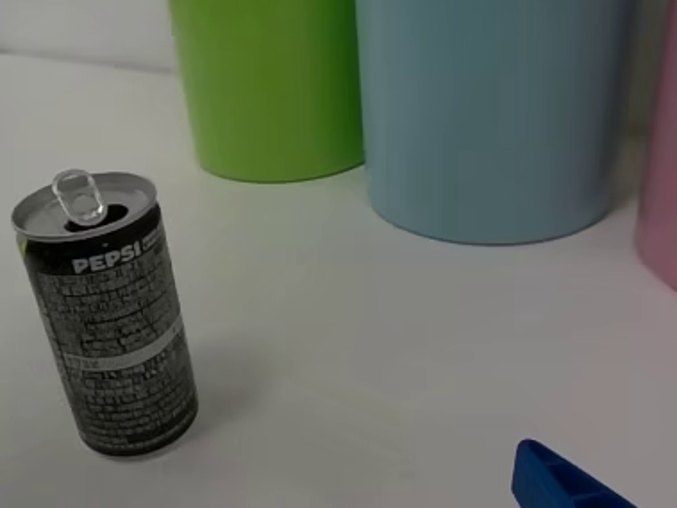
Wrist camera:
How far does the can at (100, 274) extend at its longest? Use cm. Format: JSON
Answer:
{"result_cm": 11.4}
Estimate the can at (100, 274)'s real width, not how big it looks in the image. Use cm. Format: JSON
Answer:
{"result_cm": 5.0}
What's the distance from my viewpoint to the can at (100, 274)? Use cm. Format: JSON
Answer:
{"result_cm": 23.8}
